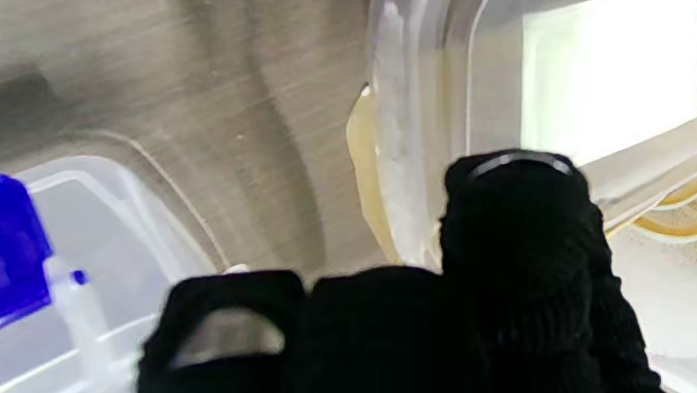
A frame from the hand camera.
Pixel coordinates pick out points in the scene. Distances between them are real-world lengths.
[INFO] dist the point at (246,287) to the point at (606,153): 13cm.
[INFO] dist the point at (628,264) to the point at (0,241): 45cm.
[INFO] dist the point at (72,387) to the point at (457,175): 20cm.
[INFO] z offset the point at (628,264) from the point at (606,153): 29cm.
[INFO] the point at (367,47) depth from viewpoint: 17cm.
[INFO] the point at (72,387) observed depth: 23cm.
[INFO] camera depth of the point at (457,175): 8cm.
